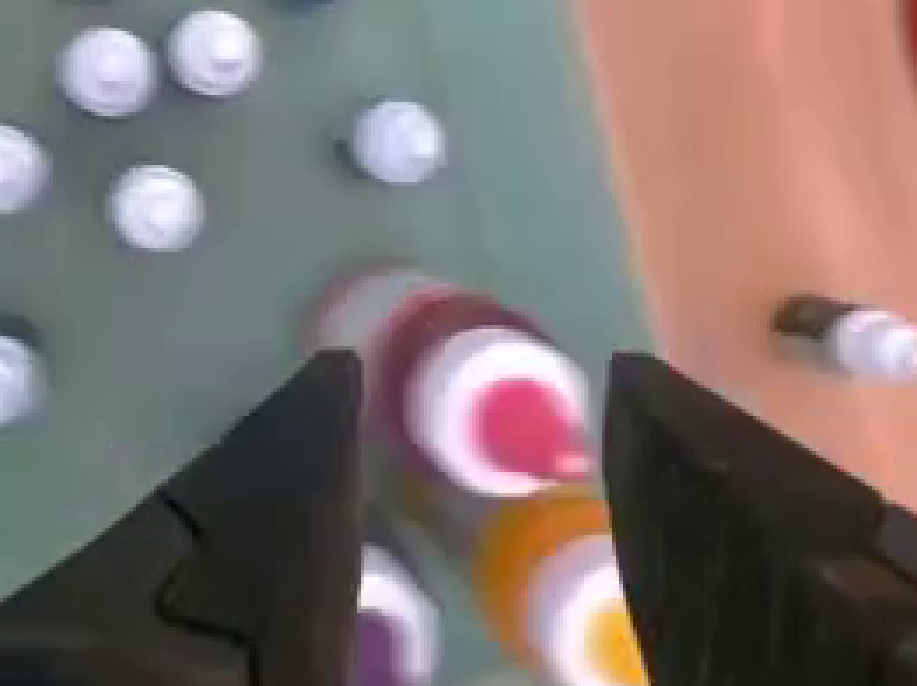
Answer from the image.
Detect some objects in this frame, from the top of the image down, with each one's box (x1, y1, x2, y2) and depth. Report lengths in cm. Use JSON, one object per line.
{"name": "small white capped vial", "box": [168, 10, 262, 98], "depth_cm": 22.9}
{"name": "small white capped vial", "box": [60, 28, 158, 119], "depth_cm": 22.5}
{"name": "small white capped vial", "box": [346, 98, 448, 186], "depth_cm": 24.3}
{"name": "small white capped vial", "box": [108, 164, 206, 252], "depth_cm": 23.1}

